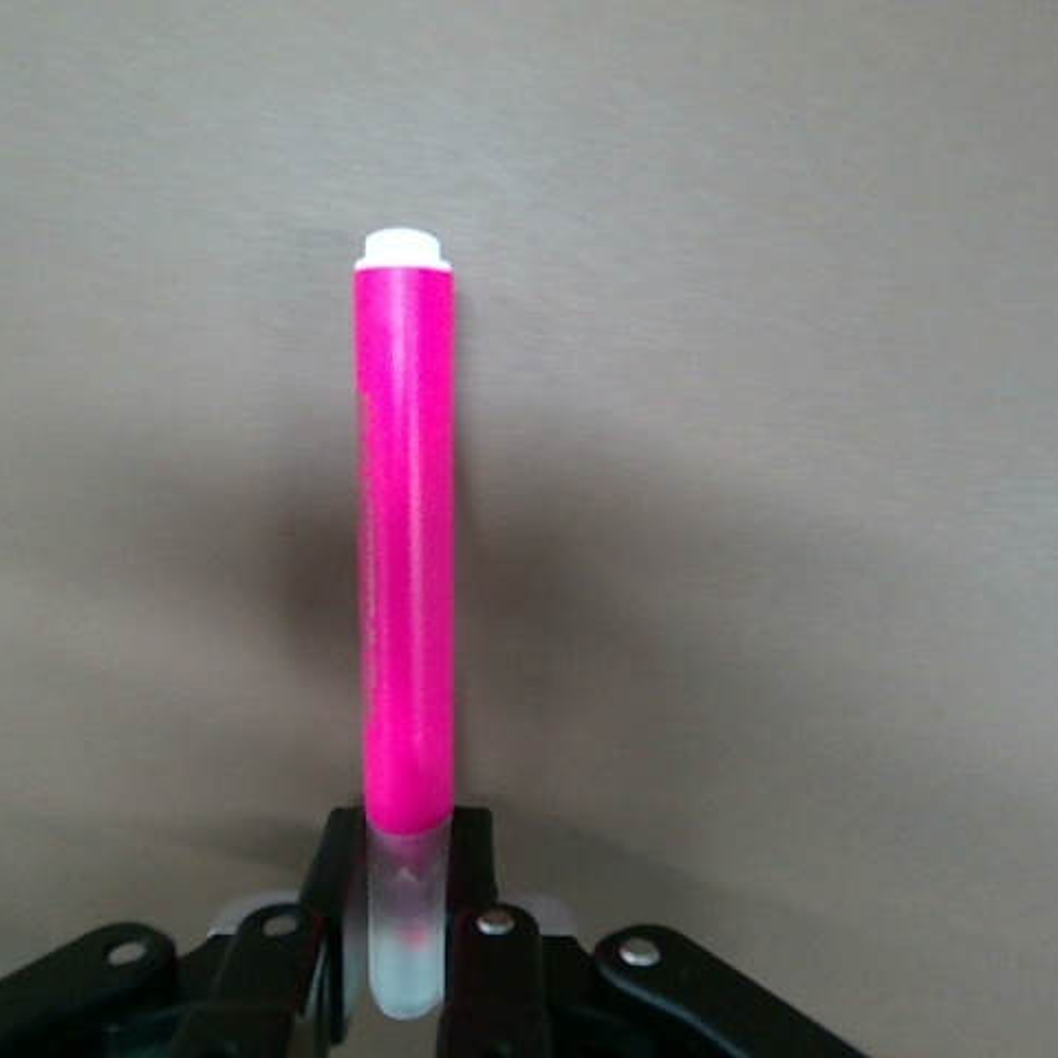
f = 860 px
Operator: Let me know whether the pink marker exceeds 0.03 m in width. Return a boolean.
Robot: false
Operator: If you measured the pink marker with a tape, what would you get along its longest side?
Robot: ~0.133 m
